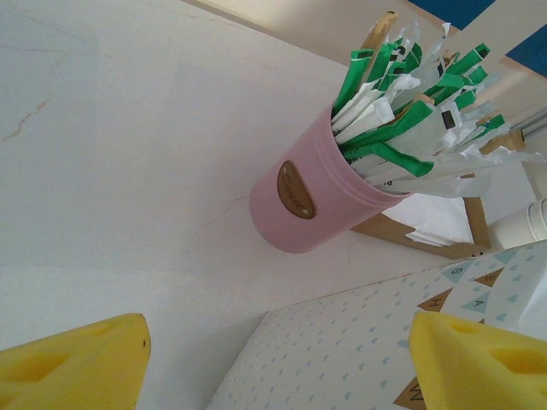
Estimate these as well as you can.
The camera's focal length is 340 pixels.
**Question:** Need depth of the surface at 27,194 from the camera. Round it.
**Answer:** Somewhere near 28 cm.

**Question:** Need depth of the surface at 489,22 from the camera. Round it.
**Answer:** Somewhere near 55 cm.

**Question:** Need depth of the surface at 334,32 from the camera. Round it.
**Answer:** Somewhere near 55 cm.

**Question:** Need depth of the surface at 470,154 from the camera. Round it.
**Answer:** Somewhere near 20 cm.

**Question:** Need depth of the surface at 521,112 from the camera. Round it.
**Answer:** Somewhere near 78 cm.

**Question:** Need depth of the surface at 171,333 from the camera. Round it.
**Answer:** Somewhere near 29 cm.

